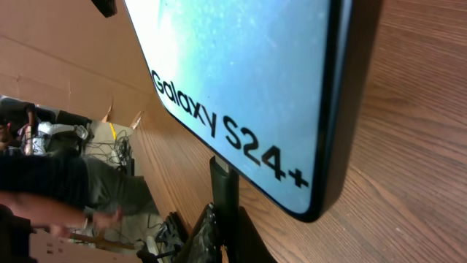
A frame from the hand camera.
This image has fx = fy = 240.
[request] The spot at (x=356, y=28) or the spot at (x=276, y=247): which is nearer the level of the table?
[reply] The spot at (x=276, y=247)
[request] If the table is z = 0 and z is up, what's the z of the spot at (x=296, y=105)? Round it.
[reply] 37 cm
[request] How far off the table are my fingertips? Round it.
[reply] 32 cm
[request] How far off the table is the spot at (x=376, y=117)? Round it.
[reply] 0 cm
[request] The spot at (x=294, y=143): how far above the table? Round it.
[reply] 36 cm
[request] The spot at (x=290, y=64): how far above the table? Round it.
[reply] 37 cm
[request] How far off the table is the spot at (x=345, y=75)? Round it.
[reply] 37 cm
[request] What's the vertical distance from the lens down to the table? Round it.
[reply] 40 cm
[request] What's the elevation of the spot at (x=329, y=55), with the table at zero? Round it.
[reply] 37 cm
